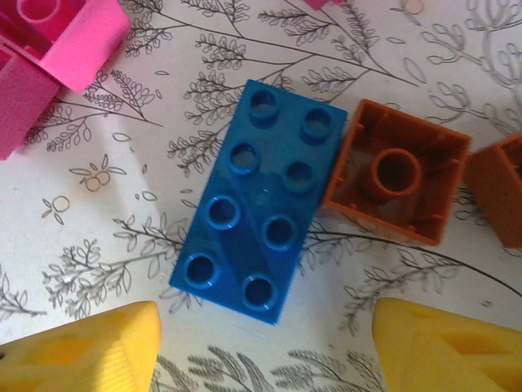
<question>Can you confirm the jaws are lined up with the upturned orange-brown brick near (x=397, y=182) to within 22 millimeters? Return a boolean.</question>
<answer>False</answer>
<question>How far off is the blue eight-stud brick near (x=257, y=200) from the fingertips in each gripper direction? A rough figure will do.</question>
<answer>3 millimeters to the left, 33 millimeters up and 11 millimeters forward.</answer>
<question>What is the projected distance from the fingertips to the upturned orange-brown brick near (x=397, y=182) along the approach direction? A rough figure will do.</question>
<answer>About 20 millimeters.</answer>
